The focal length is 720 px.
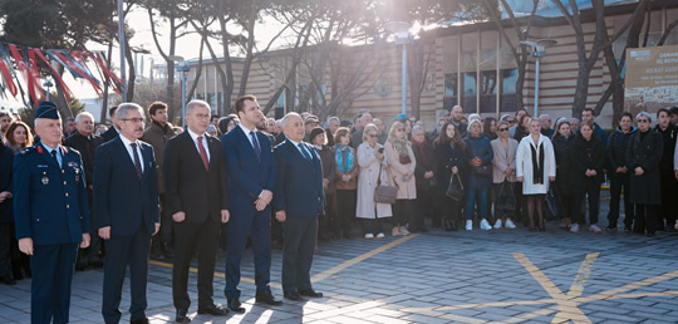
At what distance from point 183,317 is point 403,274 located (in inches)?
121

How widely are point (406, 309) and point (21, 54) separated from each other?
21.7 metres

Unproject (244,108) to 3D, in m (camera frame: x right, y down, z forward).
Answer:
(-0.89, -0.50, 6.82)

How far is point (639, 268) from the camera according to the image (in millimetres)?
8877

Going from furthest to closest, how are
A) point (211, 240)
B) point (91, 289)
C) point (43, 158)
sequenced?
point (91, 289), point (211, 240), point (43, 158)

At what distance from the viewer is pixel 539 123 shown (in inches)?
486

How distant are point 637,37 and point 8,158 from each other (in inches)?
778

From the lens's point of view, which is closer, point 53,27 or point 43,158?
point 43,158

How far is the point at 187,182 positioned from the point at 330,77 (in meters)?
30.0

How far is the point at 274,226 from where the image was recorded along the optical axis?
1088 centimetres

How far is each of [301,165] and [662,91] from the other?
11.8 meters

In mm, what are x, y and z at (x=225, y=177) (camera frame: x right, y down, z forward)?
(-1054, 146, 6691)

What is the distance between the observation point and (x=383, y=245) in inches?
435

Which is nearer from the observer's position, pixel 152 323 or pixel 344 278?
pixel 152 323

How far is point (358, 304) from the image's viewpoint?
6.89m

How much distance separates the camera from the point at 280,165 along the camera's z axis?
7225 mm

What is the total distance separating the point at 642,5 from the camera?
68.4 feet

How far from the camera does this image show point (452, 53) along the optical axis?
120 ft

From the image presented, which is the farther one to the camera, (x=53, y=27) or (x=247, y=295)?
(x=53, y=27)

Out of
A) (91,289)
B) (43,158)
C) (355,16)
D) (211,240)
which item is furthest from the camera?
(355,16)

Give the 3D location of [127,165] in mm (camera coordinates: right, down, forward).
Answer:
(-1722, 26, 5866)

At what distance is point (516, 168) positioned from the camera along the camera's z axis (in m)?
12.6

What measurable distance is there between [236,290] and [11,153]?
11.7 feet
